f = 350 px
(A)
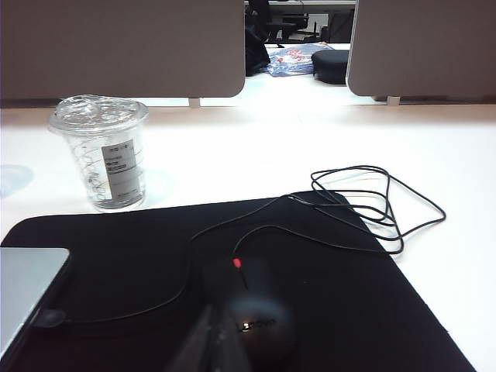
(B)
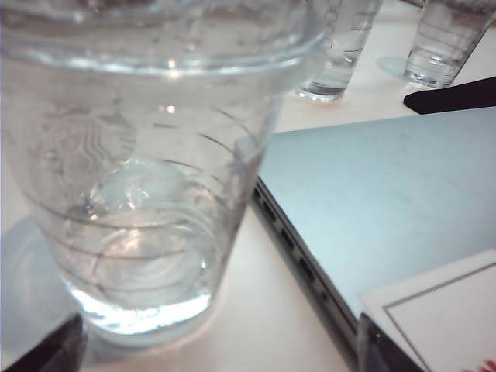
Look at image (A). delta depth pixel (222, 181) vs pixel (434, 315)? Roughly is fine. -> 18 centimetres
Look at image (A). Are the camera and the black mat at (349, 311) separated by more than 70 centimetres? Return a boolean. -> false
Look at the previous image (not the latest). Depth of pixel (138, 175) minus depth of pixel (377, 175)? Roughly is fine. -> -9 centimetres
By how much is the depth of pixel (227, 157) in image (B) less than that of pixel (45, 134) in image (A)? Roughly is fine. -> 33 centimetres
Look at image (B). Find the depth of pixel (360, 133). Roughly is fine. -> 27 centimetres
